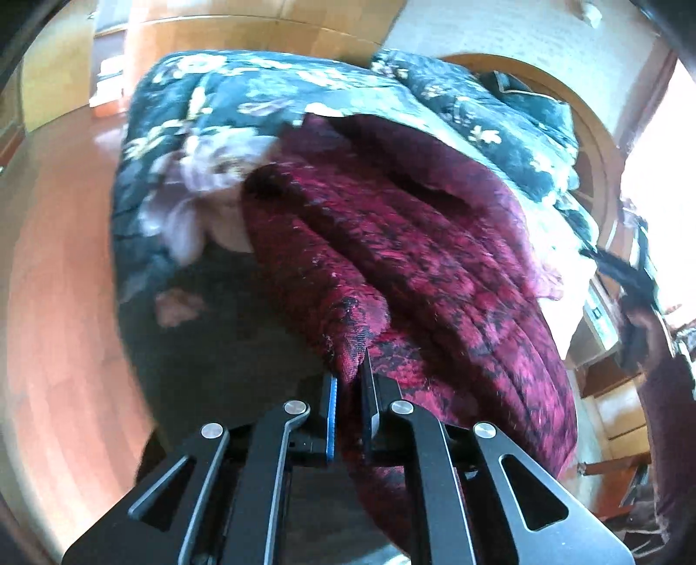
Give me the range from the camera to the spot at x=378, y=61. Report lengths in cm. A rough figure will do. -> 102 centimetres.
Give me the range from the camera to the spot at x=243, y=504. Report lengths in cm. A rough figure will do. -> 4 centimetres.
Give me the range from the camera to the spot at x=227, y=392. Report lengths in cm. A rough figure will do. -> 17 centimetres.
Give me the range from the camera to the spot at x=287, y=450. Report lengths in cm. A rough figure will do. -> 6 centimetres.
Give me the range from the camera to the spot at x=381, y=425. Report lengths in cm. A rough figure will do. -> 7 centimetres.
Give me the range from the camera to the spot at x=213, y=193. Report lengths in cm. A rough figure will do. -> 27 centimetres.
